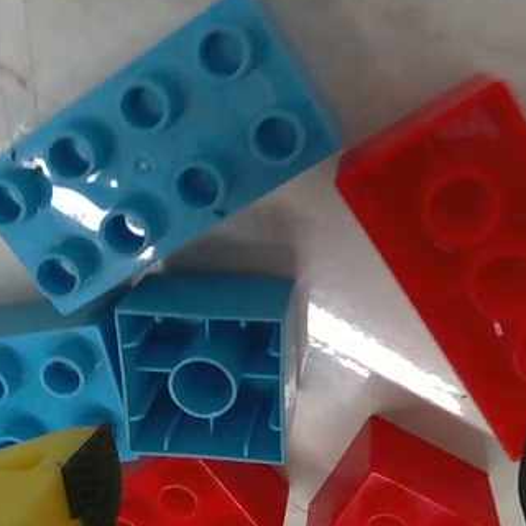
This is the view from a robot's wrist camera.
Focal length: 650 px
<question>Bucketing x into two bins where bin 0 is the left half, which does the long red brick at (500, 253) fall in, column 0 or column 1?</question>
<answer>Column 1</answer>
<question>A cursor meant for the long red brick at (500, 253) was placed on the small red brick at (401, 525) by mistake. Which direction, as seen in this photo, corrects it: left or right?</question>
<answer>Right</answer>
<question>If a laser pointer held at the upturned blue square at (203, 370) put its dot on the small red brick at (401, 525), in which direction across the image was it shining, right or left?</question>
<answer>Right</answer>
